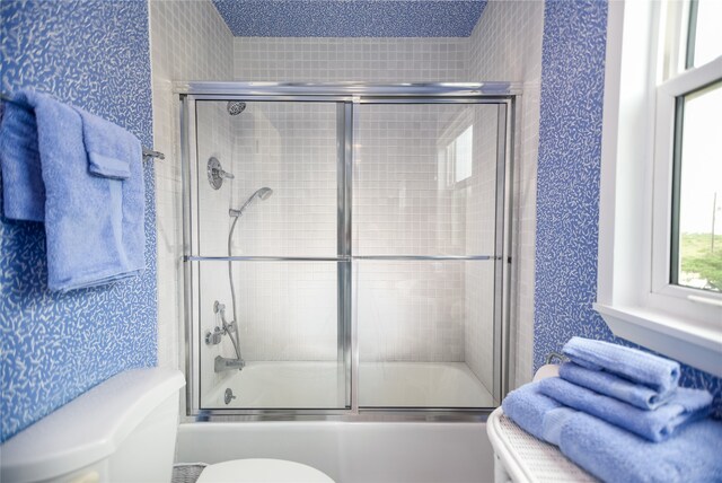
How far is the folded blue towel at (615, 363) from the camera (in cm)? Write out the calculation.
Edges: (567, 341), (679, 381)
Real size ≈ 23.5 cm
Size in the image = √((679 − 567)² + (381 − 341)²) = 119 px
Focal length ≈ 370 px
Distance = focal length × real size ÷ size in the image = 370 × 23.5 ÷ 119 = 73.1 cm
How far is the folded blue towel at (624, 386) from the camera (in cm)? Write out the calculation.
Edges: (559, 371), (668, 400)
Real size ≈ 22.1 cm
Size in the image = √((668 − 559)² + (400 − 371)²) = 113 px
Distance = focal length × real size ÷ size in the image = 370 × 22.1 ÷ 113 = 72.4 cm
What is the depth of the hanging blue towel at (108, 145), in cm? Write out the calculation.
Edges: (77, 109), (129, 178)
Real size ≈ 24.7 cm
Size in the image = √((129 − 77)² + (178 − 109)²) = 86 px
Distance = focal length × real size ÷ size in the image = 370 × 24.7 ÷ 86 = 106.3 cm
